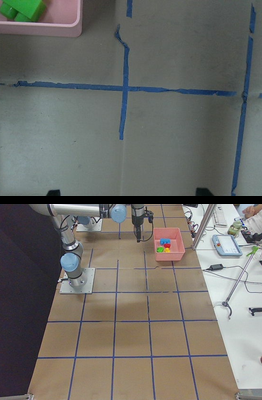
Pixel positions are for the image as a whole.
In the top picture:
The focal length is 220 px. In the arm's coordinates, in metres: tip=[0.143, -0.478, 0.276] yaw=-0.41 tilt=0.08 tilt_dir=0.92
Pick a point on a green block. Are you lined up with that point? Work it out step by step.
Green block: pixel (21, 8)
Going straight down, the gripper lands at: (114, 137)
Gap right in the picture ~ -0.157 m
Gap up in the picture ~ 0.237 m
Picture right, in the arm's axes = (cos(yaw), sin(yaw)) = (cos(-0.41), sin(-0.41)) = (0.917, -0.399)
Picture up, in the arm's axes = (-sin(yaw), cos(yaw)) = (0.399, 0.917)
Move = gap right * picture right + gap up * picture up = -0.157 * (0.917, -0.399) + 0.237 * (0.399, 0.917) = (-0.049, 0.280) m
New position = tip + move = (0.143, -0.478) + (-0.049, 0.280) = (0.094, -0.198) m
Distance to move = sqrt((-0.049)**2 + 0.280**2) = 0.284 m
Lined up (within 0.02 m)? 0.284 >= 0.02, so no
